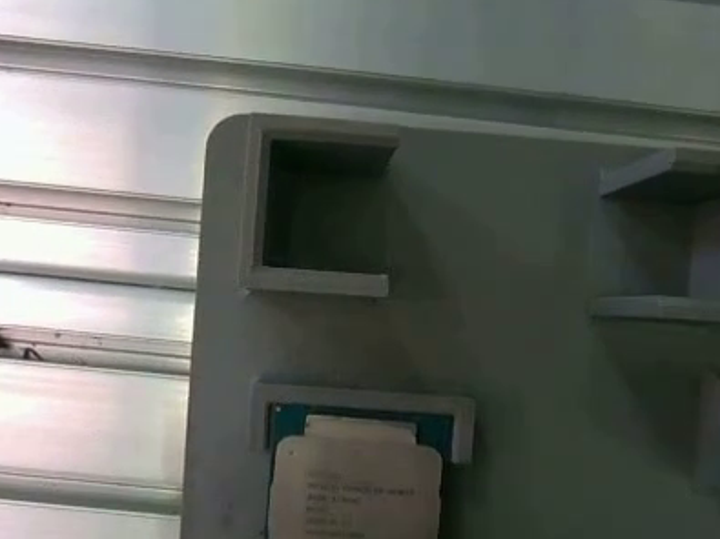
Prompt: Measure how far the slatted metal table at pixel column 48, row 419 and the spot at column 276, row 166 are from each other. Use inches.
Response: Close to 4 in.

Prompt: Guess how far the slatted metal table at pixel column 48, row 419 is from the lens. Use inches.
Response: Looks like 8 in.

Prompt: Give the depth of the cpu at pixel column 350, row 514 relative to the camera. Use inches.
Response: That's 7 in.

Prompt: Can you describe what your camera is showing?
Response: I see a board with raised holders on a ribbed metal surface, with a computer processor sitting in one of the holders.

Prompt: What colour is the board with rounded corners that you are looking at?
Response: Dull grey-green

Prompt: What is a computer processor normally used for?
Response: It carries out the instructions that make a computer run.

